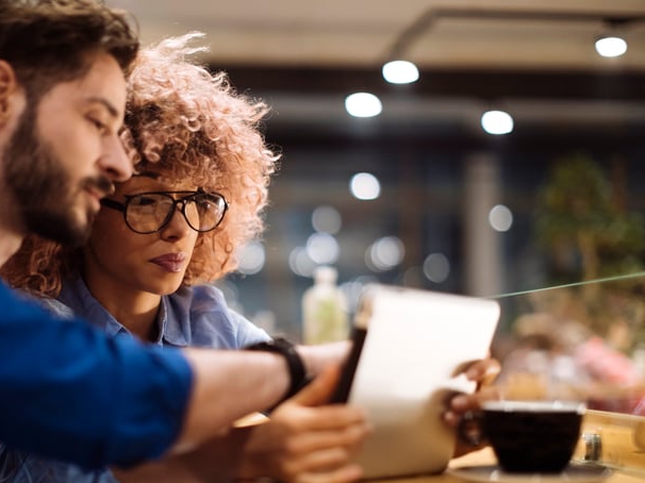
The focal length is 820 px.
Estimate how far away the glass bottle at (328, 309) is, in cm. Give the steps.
Endpoints: (324, 265), (326, 343)
Physical size ≈ 36.3 cm
Size in the image = sqrt((326 - 324)^2 + (343 - 265)^2) = 78 px
Distance from the camera = focal length * physical size / size in the image = 820 * 36.3 / 78 = 381.6 cm
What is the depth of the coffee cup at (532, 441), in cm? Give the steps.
Endpoints: (480, 425), (582, 425)
Physical size ≈ 12.8 cm
Size in the image = 582 - 480 = 102 px
Distance from the camera = focal length * physical size / size in the image = 820 * 12.8 / 102 = 102.9 cm
